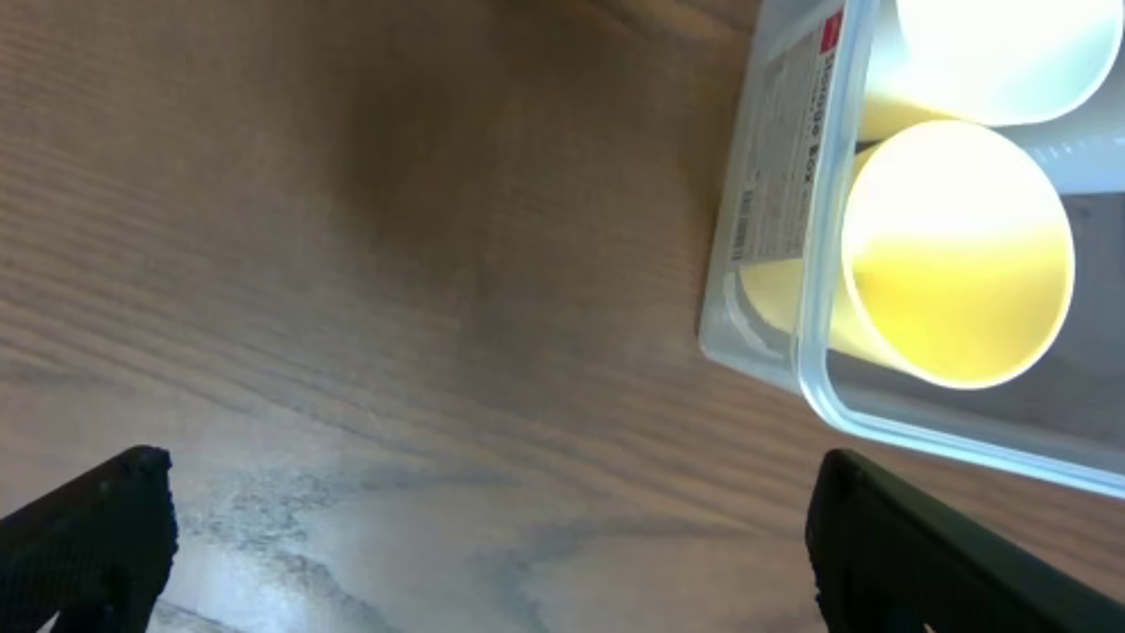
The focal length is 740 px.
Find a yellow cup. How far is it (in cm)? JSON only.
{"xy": [958, 252], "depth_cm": 24.2}
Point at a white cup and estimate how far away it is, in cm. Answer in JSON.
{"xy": [1003, 7], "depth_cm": 22.4}
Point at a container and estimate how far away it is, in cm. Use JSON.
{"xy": [1089, 423], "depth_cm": 31.0}
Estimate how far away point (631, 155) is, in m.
0.295
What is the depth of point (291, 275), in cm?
27.3
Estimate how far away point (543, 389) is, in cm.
28.2
